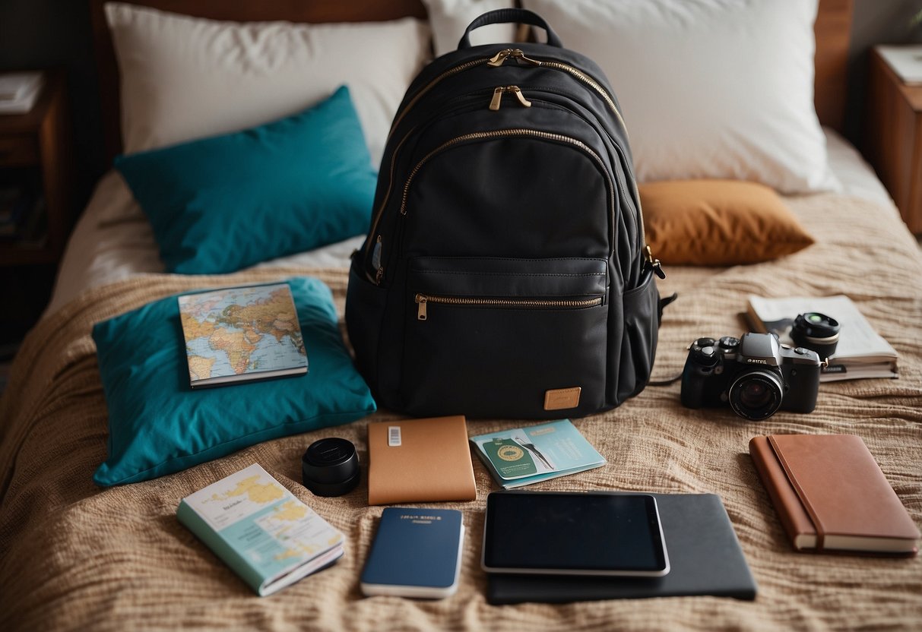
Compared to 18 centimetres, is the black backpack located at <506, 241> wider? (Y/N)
Y
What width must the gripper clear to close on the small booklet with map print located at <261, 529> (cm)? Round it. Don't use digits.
Nine centimetres
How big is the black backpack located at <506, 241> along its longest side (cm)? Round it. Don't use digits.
Forty-one centimetres
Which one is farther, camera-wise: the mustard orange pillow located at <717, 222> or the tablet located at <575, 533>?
The mustard orange pillow
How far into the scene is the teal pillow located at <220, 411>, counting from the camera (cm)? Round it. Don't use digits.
One hundred thirty centimetres
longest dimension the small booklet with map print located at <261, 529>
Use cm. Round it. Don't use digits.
Fifteen centimetres
